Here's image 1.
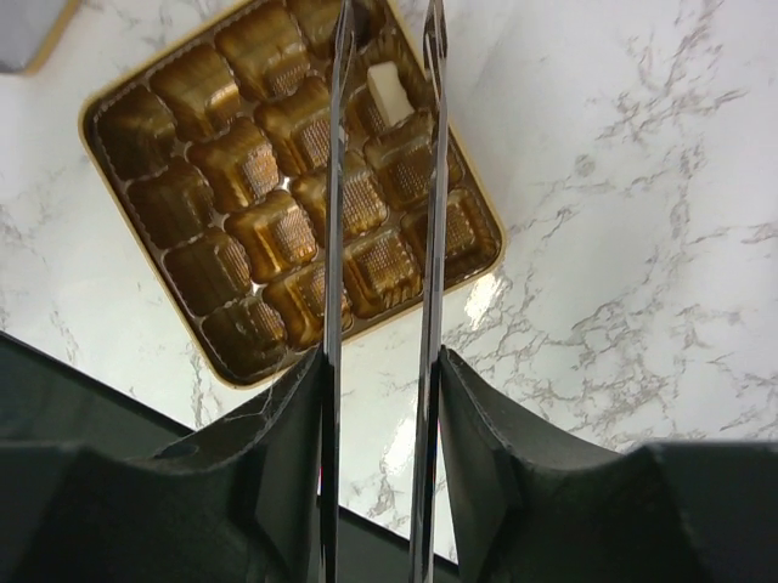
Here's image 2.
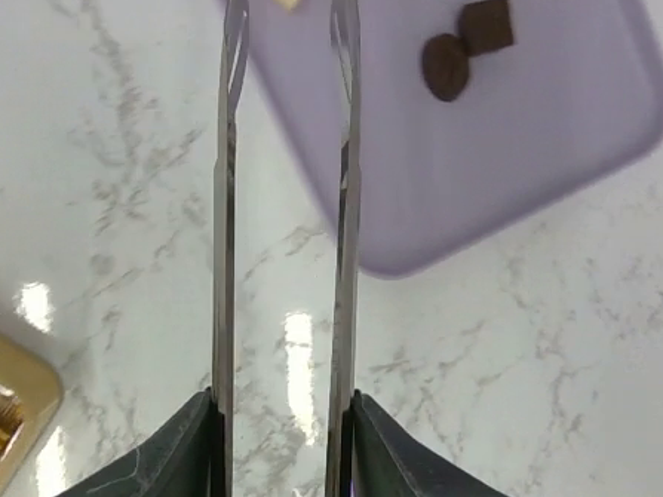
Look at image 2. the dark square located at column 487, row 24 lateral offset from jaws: 11.3 centimeters to the right
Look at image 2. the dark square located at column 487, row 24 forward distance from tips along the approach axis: 24.8 centimeters
